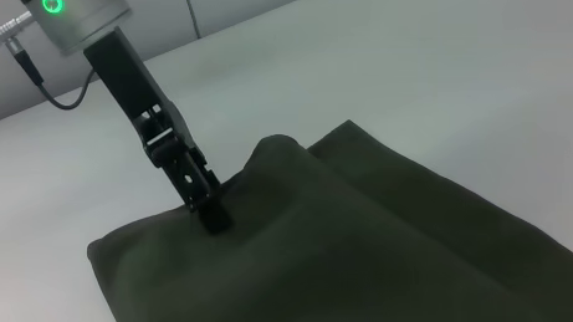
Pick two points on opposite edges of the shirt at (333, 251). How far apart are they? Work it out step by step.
Physical size ≈ 31.7 cm
Endpoints: (88, 251), (568, 251)
Apparent size = 568 - 88 = 480 px
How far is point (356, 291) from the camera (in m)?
0.44
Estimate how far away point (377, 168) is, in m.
0.55
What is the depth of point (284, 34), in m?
0.83
